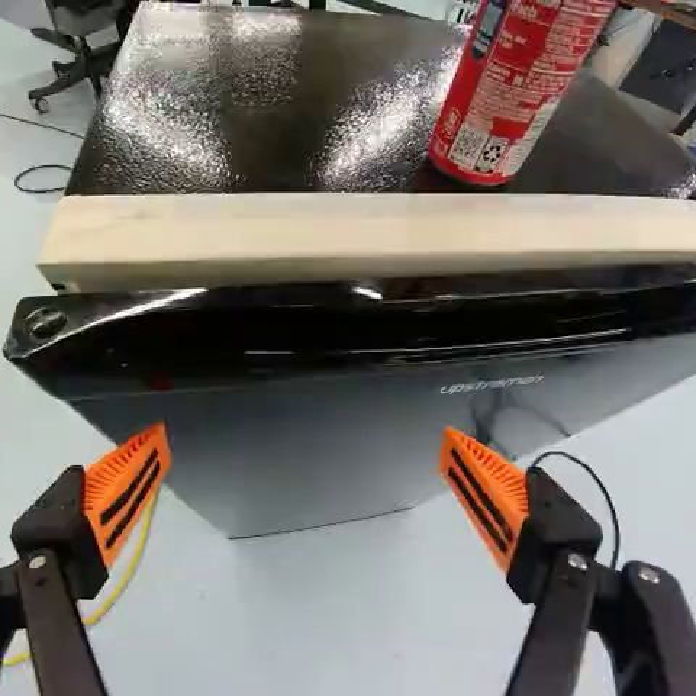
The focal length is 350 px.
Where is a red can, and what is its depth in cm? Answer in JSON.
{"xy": [527, 47], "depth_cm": 15.3}
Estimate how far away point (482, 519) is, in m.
0.141
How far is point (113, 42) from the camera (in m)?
2.075
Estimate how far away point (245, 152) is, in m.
0.220
